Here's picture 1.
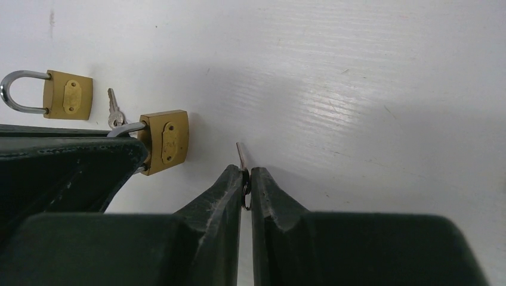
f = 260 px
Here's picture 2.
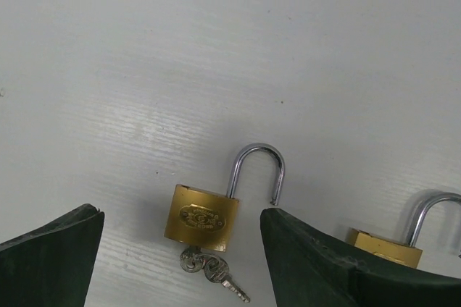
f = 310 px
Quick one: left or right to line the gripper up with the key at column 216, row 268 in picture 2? right
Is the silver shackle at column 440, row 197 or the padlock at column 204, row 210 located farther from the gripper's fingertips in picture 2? the silver shackle
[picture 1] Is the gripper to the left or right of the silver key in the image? right
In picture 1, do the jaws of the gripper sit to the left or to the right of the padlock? right
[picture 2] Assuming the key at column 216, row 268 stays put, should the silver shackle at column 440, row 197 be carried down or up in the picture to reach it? down
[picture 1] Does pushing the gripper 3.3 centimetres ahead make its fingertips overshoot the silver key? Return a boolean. false
